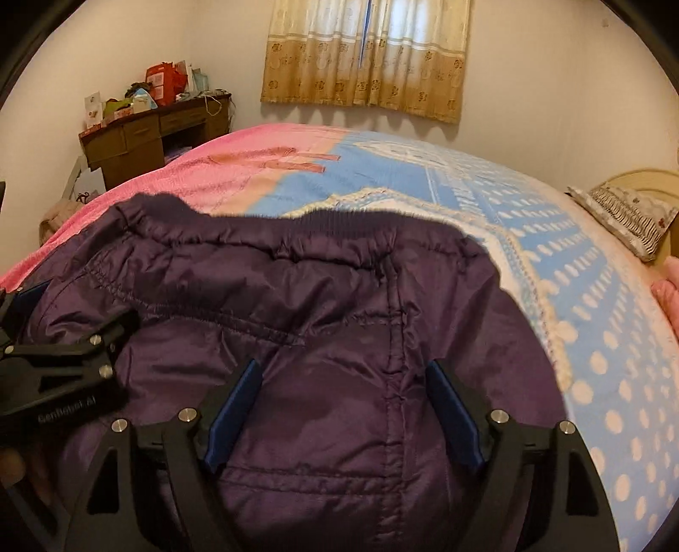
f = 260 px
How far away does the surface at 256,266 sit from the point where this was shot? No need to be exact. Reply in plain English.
Roughly 143 mm.
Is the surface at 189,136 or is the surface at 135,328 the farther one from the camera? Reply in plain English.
Farther: the surface at 189,136
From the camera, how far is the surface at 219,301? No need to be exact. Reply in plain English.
I'd say 133 mm.
